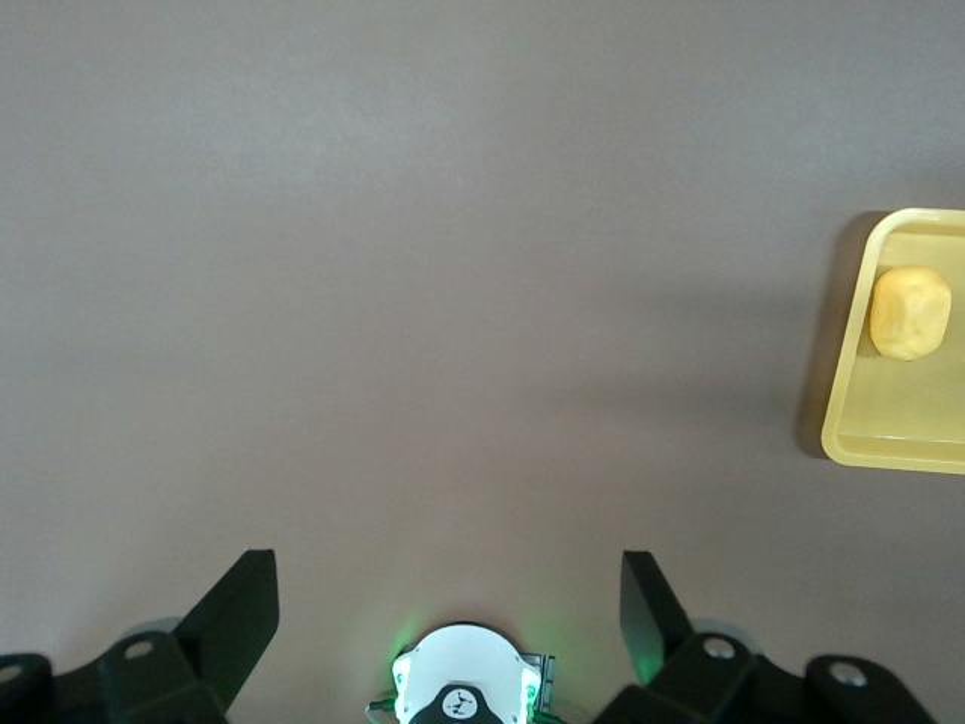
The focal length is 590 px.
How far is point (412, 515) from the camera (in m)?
0.686
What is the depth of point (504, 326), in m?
0.617
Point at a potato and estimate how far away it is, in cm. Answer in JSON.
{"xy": [912, 294], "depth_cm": 53.9}
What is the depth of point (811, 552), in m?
0.658
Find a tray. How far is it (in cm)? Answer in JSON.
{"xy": [896, 414], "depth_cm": 60.9}
